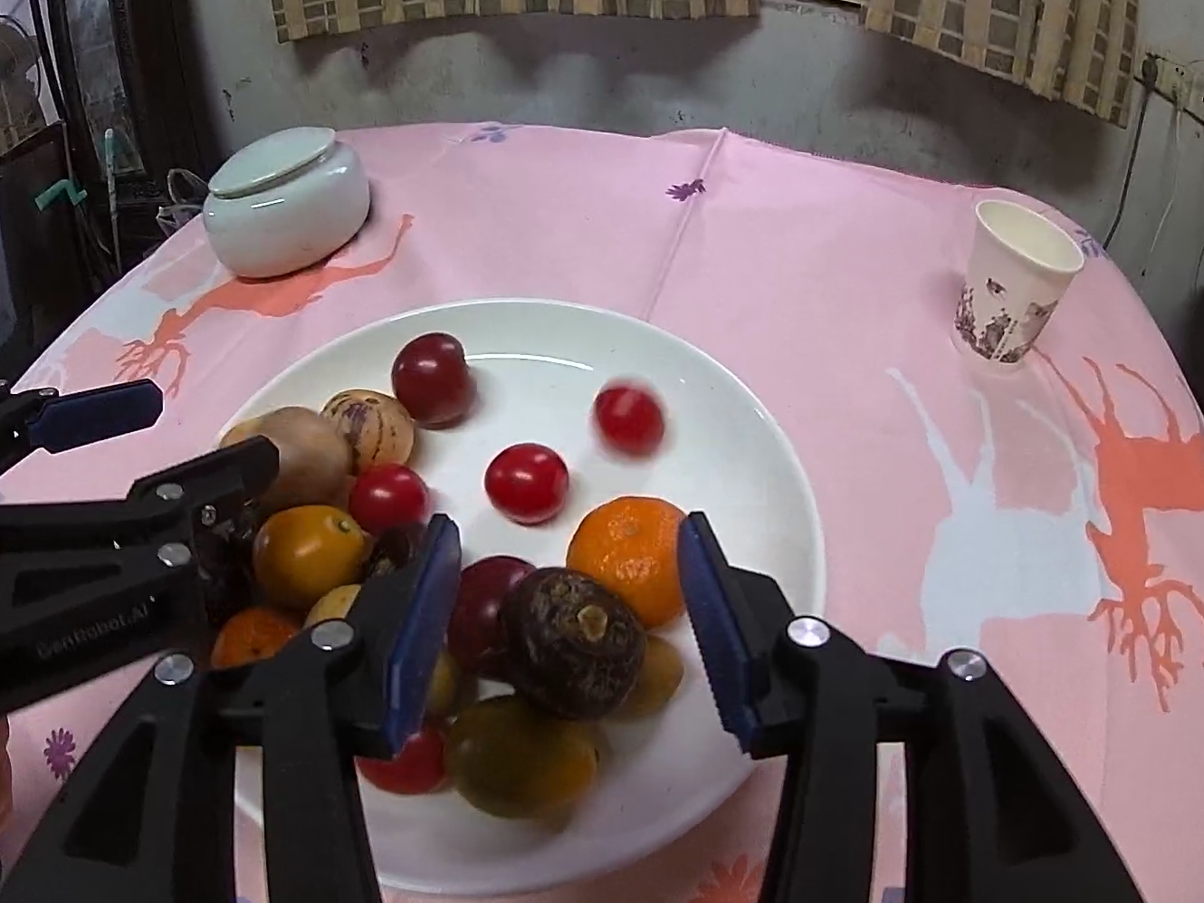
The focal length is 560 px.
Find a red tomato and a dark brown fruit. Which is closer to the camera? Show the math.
Red tomato: at (629, 421), depth ≈ 22.5 cm
Dark brown fruit: at (575, 643), depth ≈ 13.0 cm
Compare the depths: 13.0 < 22.5
Closer to the camera: dark brown fruit
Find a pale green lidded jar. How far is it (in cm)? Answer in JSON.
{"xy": [287, 213], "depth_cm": 34.1}
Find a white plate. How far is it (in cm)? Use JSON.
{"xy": [769, 448], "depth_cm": 20.7}
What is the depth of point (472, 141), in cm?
50.2
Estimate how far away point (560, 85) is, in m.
0.892
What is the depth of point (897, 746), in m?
0.141
